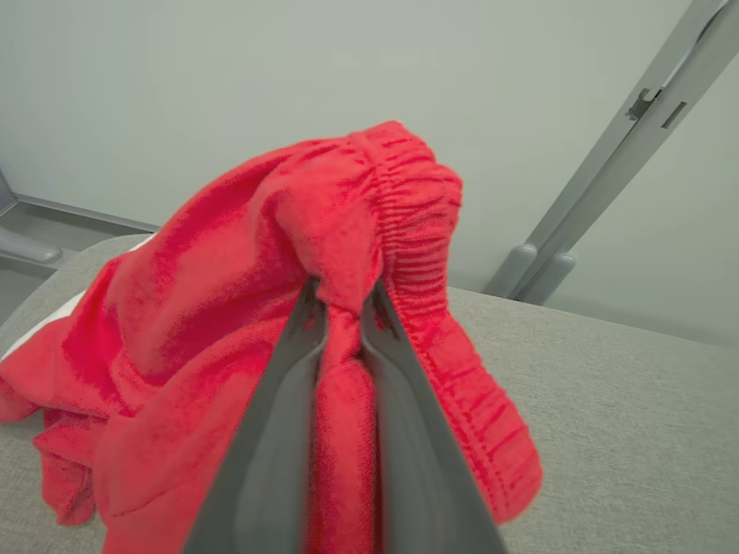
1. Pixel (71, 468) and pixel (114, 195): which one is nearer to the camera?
Pixel (71, 468) is in front.
